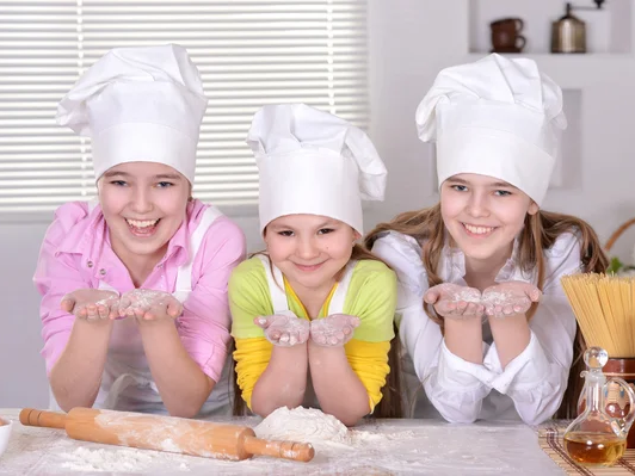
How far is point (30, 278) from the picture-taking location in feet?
9.87

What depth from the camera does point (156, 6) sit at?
3010 millimetres

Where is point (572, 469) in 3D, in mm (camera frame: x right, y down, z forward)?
(323, 293, 1186)

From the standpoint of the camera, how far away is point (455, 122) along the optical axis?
5.43 ft

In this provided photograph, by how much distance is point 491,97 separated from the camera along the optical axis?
1636 mm

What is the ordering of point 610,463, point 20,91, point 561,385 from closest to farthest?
1. point 610,463
2. point 561,385
3. point 20,91

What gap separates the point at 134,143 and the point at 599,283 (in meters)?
0.87

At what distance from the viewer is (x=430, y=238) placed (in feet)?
6.03

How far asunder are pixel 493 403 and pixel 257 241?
4.39 ft

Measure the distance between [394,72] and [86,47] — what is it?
986 millimetres

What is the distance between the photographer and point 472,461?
4.14 feet

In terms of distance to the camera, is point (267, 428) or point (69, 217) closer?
point (267, 428)

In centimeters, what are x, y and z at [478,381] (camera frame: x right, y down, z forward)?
(27, 24, 157)

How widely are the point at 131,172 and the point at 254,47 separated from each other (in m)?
1.40

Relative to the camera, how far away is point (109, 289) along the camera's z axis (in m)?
1.79

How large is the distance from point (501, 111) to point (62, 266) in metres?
0.88

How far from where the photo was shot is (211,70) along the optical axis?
3.03m

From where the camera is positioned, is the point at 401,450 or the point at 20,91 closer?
the point at 401,450

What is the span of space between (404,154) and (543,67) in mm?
531

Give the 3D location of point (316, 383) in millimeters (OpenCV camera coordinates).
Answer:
(-1, 240, 1548)

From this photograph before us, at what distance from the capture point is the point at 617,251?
312 cm

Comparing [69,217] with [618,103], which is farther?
[618,103]

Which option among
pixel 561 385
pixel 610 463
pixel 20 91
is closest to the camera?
pixel 610 463
